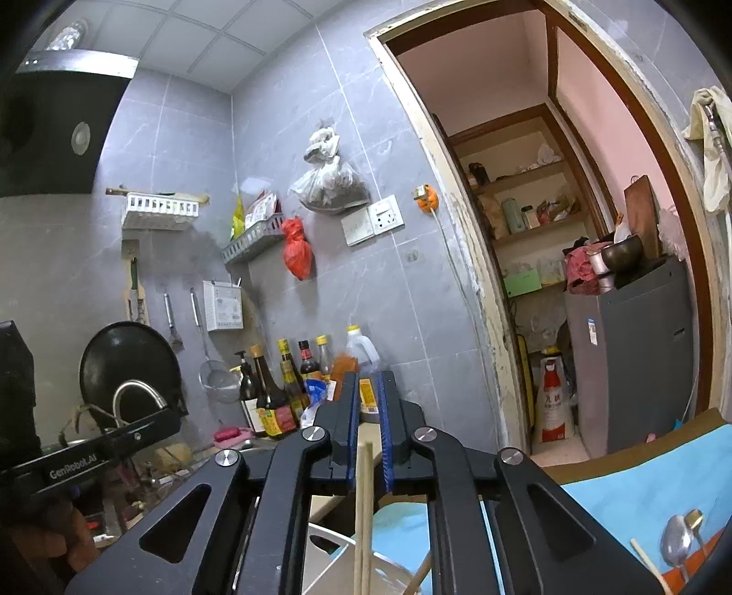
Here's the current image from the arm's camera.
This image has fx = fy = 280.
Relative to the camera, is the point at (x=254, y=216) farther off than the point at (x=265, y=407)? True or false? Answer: true
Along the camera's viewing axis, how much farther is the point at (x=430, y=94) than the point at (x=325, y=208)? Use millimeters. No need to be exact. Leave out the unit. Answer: 830
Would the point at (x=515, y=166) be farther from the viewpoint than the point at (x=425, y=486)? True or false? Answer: true
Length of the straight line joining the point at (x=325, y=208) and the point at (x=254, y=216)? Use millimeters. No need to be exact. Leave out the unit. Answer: 273
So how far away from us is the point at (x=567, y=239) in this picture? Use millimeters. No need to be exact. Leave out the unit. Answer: 1505
